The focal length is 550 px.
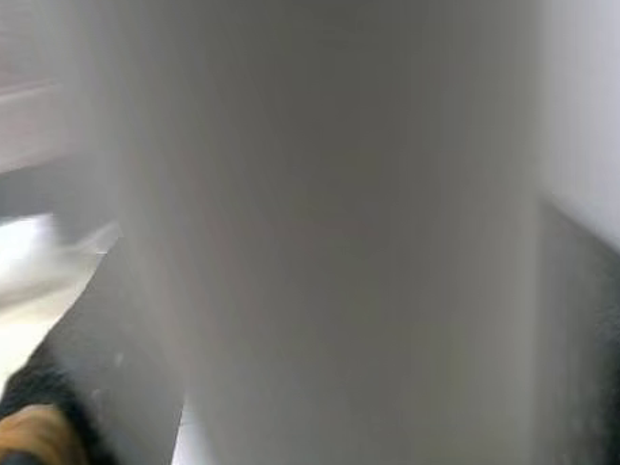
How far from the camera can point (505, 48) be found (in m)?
0.044

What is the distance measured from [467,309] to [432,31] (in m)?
0.027

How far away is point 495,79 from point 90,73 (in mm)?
33

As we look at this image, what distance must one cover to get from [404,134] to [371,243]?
11 mm

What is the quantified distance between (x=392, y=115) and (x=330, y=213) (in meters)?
0.010

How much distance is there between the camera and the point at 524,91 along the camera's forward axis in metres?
0.046

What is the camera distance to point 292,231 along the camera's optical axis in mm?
51

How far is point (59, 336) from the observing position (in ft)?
0.234

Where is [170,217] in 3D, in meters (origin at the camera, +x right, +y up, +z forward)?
(-0.013, 0.001, 0.053)

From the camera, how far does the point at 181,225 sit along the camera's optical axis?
53 millimetres

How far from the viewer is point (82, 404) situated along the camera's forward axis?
62 millimetres

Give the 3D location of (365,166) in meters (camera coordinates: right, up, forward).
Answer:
(0.005, 0.006, 0.048)

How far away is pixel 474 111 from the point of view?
0.152 ft

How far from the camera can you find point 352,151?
0.047 metres

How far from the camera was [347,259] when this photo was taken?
52 mm

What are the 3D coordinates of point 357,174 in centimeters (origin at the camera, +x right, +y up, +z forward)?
(0.4, 0.5, 4.8)
